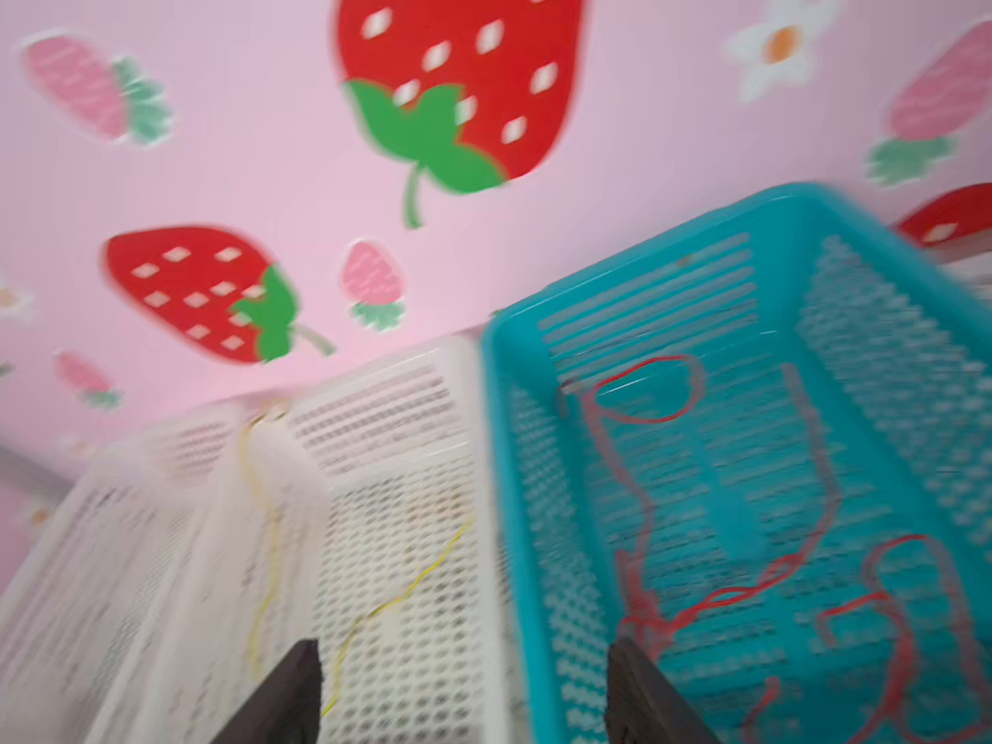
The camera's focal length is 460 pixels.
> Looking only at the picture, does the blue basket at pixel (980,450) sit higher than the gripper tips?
yep
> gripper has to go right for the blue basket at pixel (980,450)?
yep
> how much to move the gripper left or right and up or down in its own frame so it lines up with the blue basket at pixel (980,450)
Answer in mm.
right 265 mm; down 39 mm
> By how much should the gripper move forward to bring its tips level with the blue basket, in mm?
approx. 135 mm
